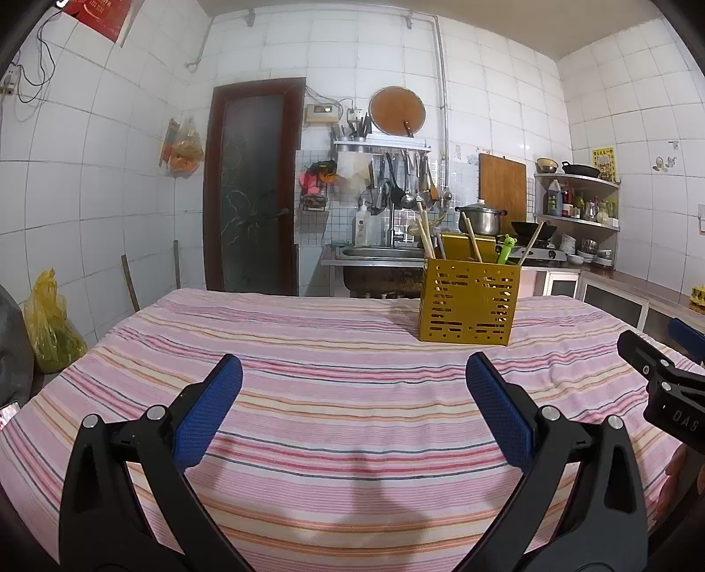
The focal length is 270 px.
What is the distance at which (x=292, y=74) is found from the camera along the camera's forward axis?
1405 mm

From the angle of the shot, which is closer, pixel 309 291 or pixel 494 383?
pixel 494 383

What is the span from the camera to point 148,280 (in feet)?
4.262

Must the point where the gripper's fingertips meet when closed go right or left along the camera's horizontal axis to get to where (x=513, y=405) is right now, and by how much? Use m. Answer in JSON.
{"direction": "right", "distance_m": 0.051}

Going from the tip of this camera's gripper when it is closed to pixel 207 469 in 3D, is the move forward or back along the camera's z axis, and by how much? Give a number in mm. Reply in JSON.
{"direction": "forward", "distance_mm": 21}

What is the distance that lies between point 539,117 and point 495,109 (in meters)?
0.497

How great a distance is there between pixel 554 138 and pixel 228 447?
2.704 metres

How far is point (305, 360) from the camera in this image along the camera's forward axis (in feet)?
1.108

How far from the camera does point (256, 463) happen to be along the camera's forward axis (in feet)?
0.556

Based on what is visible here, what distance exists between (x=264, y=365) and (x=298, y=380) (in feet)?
0.171

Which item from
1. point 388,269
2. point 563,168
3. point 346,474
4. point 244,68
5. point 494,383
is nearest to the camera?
point 494,383

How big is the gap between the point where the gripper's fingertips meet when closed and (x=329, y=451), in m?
0.124

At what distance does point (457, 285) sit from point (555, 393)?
0.213 meters

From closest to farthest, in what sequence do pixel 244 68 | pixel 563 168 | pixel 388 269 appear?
pixel 388 269 → pixel 244 68 → pixel 563 168

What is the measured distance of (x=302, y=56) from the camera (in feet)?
4.506

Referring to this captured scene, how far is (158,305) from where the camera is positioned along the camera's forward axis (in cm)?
45.1

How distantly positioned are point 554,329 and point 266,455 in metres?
0.516

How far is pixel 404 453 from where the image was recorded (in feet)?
0.623

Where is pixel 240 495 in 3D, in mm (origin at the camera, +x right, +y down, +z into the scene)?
(-80, 153, 136)

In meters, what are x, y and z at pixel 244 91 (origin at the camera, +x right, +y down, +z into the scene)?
(-0.726, -1.279, 1.411)

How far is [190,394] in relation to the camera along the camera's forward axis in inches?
2.89

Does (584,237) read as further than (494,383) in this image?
Yes

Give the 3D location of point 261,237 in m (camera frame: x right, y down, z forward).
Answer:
(-0.586, -0.279, 1.674)

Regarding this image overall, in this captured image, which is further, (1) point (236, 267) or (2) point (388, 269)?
(1) point (236, 267)

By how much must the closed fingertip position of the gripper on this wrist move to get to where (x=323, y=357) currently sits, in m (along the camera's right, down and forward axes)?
(-0.037, 0.066, 0.217)

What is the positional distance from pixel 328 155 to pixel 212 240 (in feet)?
3.083

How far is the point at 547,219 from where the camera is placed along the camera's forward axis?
169.3 cm
